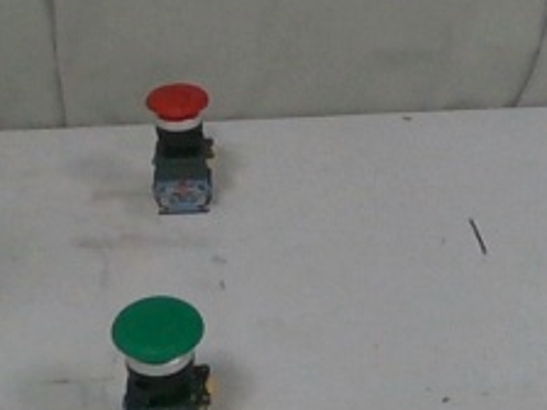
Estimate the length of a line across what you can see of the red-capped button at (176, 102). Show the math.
Physical size ≈ 3.6 cm
Edges: (147, 102), (208, 102)
Size in pixels = 208 − 147 = 61 px
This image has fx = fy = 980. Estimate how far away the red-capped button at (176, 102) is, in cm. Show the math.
Distance from the camera = focal length × physical size ÷ size in pixels = 980 × 3.6 ÷ 61 = 57.8 cm
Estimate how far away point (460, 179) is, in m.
0.636
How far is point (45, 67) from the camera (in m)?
0.678
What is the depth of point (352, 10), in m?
0.656
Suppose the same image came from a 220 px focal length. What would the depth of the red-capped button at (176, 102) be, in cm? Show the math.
Distance from the camera = focal length × physical size ÷ size in pixels = 220 × 3.6 ÷ 61 = 13.0 cm
